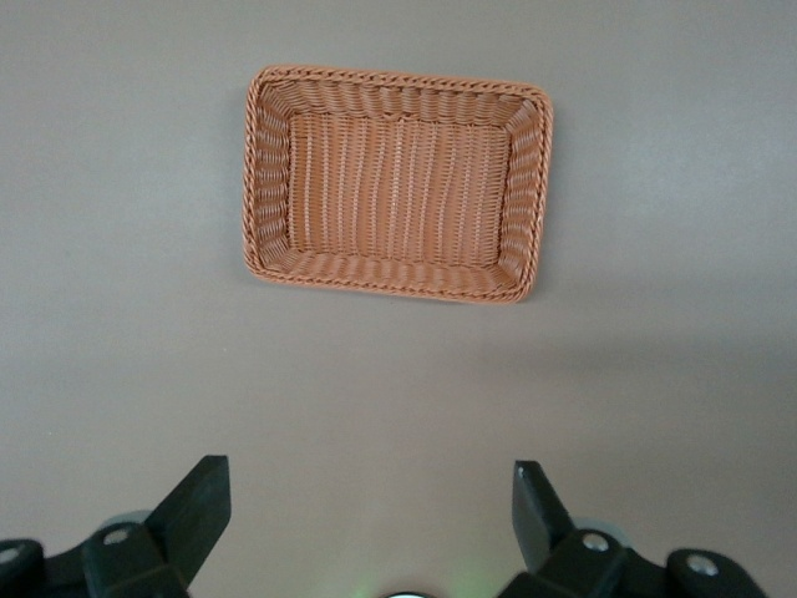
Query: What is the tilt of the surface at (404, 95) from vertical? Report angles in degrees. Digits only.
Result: 24
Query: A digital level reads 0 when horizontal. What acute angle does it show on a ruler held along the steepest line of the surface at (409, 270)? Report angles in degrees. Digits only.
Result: 61
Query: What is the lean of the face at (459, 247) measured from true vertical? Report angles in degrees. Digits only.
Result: 88
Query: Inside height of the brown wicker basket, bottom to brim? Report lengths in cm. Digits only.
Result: 5.7
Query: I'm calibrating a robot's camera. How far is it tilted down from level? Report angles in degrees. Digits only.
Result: 81
